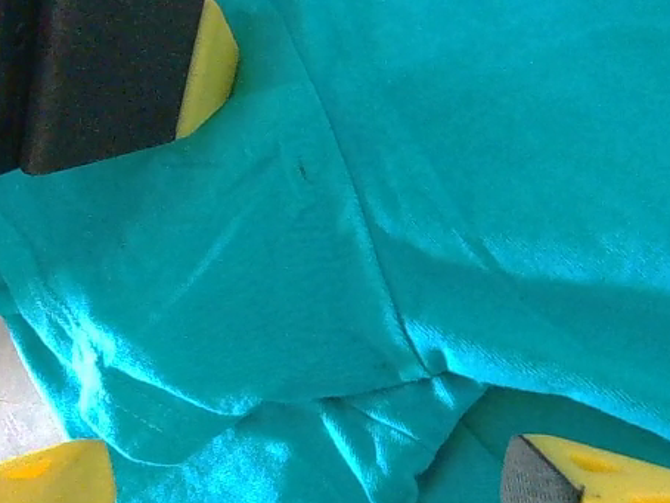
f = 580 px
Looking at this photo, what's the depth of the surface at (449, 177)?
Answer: It's roughly 14.2 centimetres from the lens.
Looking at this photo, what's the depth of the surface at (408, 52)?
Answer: The depth is 15.3 centimetres.
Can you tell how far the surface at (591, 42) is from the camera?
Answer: Estimated at 14.3 centimetres.
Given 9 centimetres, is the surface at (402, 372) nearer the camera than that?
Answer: no
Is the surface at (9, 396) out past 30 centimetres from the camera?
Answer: no
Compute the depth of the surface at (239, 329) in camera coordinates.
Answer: 15.0 centimetres, roughly.
